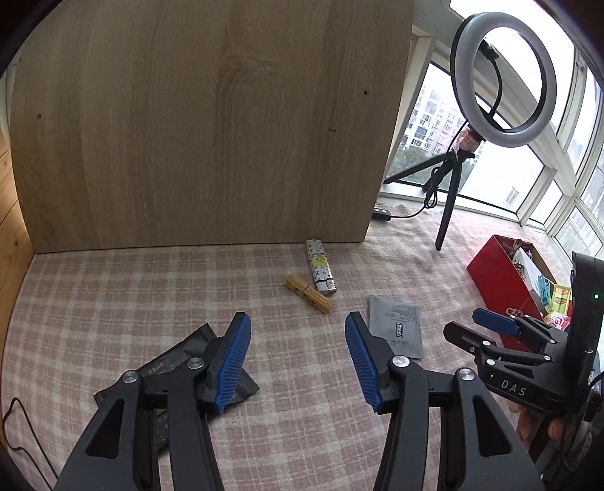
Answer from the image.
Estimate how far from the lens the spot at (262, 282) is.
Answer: 10.2 inches.
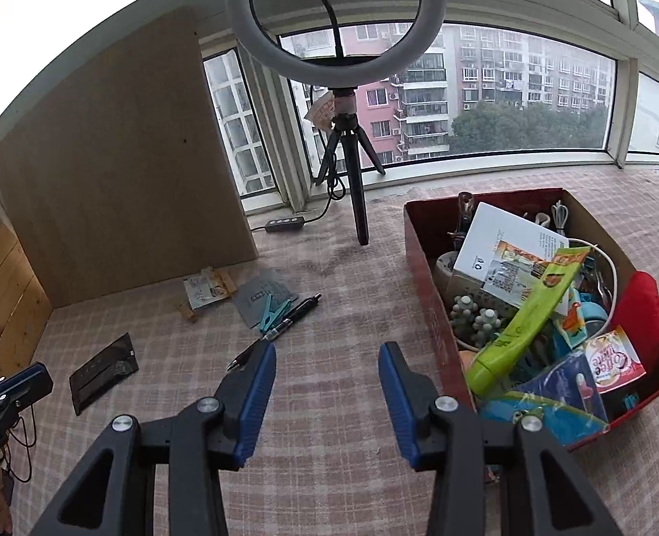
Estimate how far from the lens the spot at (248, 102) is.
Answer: 17.5 inches.
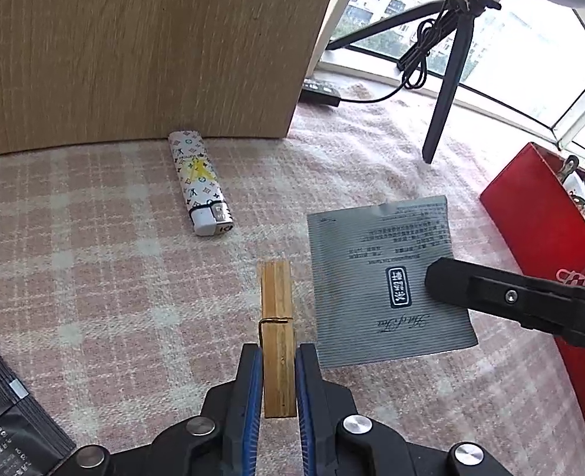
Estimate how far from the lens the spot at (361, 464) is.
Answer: 2.6 inches.
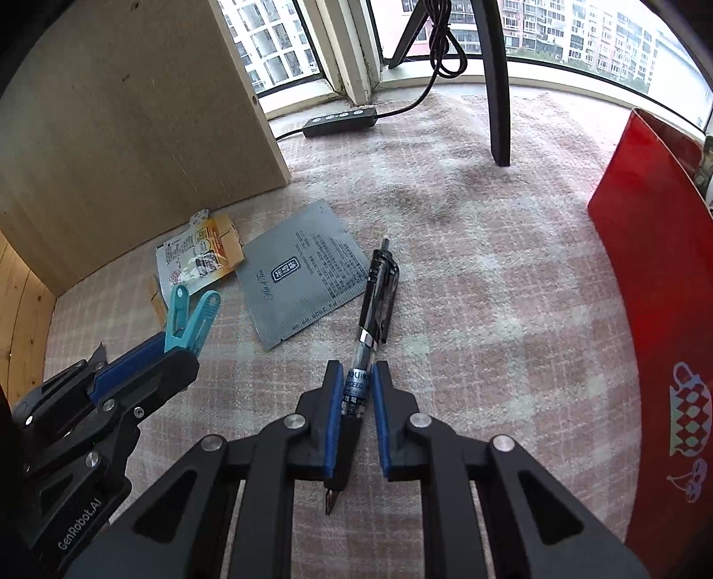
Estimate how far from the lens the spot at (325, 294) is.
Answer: 5.9 inches.
